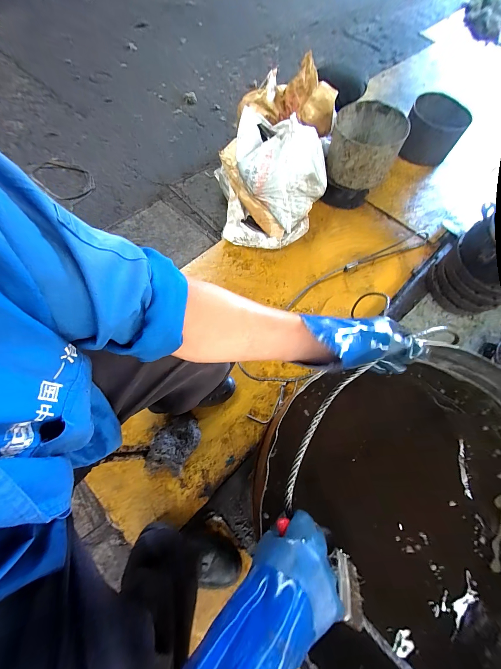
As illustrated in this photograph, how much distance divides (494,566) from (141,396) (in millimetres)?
639

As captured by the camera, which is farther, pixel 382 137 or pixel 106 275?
pixel 382 137

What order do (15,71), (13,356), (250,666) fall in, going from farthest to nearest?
(15,71), (250,666), (13,356)

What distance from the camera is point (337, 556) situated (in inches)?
15.42

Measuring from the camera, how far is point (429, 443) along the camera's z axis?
499 millimetres

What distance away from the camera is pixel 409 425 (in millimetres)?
491

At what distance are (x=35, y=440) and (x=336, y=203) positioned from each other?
141.3cm

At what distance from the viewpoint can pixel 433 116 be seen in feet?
4.01

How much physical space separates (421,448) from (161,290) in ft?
1.78

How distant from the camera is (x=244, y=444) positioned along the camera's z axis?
81.4cm

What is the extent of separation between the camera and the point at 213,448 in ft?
2.66

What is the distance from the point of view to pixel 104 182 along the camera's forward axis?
122.6 cm

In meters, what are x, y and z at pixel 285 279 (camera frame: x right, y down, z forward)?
(0.143, -0.226, 1.067)

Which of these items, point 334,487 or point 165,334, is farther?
point 334,487

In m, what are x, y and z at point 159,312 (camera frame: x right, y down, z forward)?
(-0.097, -0.023, 0.276)

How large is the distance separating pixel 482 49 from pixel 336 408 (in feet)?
8.91

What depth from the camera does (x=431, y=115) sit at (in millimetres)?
1225

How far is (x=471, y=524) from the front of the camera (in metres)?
0.45

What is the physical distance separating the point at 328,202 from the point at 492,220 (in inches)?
26.75

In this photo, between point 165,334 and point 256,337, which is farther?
point 256,337

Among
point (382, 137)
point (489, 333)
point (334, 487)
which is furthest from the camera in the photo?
point (382, 137)

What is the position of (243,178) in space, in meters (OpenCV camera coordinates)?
(-0.029, -0.623, 1.040)

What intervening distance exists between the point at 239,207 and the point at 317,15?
1.84 m
